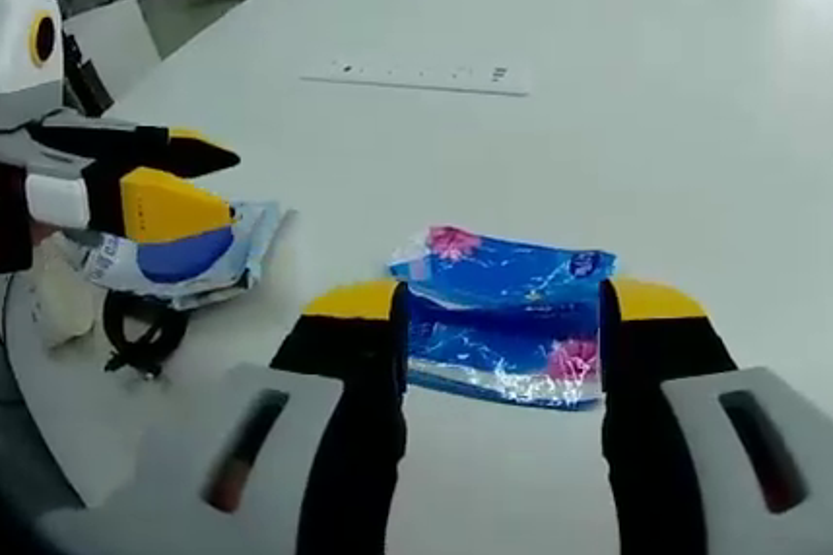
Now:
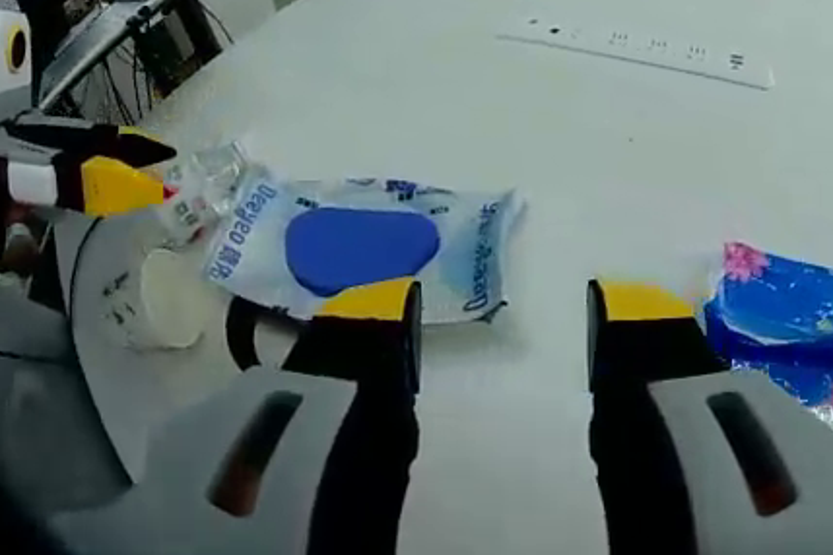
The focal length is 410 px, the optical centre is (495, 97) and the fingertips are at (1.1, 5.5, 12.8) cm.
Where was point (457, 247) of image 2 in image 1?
[241, 244]
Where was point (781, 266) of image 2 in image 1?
[492, 246]
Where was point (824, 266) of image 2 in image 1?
[544, 246]
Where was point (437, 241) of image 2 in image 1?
[231, 240]
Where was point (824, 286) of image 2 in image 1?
[536, 262]
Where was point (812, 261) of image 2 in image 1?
[531, 241]
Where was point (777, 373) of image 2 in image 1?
[477, 338]
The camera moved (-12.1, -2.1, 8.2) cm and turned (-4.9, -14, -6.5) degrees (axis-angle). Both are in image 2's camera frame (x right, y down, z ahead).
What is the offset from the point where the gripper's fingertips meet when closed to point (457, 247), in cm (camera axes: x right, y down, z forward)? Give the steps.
Same point in image 1: (241, 244)
Lens distortion: too large to triangulate
Depth: about 24.2 cm
Right of the camera: about -2.4 cm
Down from the camera: about 9.3 cm
Offset = (right, down, depth) - fingertips = (-2.4, 9.3, 24.2) - (1.1, 5.5, 12.8) = (-3.5, 3.8, 11.4) cm
Is that point where the fingertips would close? no
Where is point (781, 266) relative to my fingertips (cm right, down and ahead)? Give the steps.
Same point in image 1: (492, 246)
Lens distortion: too large to triangulate
Depth: about 19.0 cm
Right of the camera: about 17.5 cm
Down from the camera: about 10.4 cm
Offset = (right, down, depth) - fingertips = (17.5, 10.4, 19.0) - (1.1, 5.5, 12.8) = (16.4, 4.9, 6.2) cm
Is that point where the fingertips would close? no
